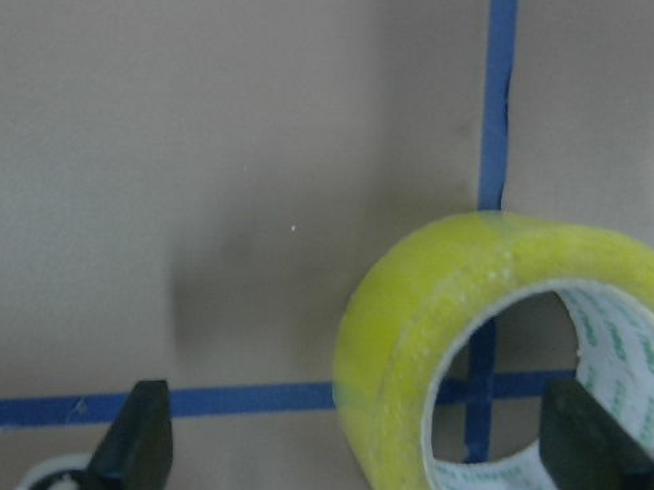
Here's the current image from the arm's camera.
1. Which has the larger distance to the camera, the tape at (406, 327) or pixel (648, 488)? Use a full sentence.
Of the tape at (406, 327) and pixel (648, 488), the one with the larger depth is the tape at (406, 327).
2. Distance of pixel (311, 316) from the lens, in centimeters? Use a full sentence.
Relative to the camera, pixel (311, 316) sits at a depth of 20.9 centimeters.
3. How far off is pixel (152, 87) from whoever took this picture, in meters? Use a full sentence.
The camera sees pixel (152, 87) at a depth of 0.189 meters.
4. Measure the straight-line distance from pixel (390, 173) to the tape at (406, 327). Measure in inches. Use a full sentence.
A straight line from pixel (390, 173) to the tape at (406, 327) would be 2.4 inches long.
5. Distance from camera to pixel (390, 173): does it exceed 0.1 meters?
Yep.
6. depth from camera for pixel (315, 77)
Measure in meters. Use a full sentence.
Pixel (315, 77) appears at a camera distance of 0.198 meters.
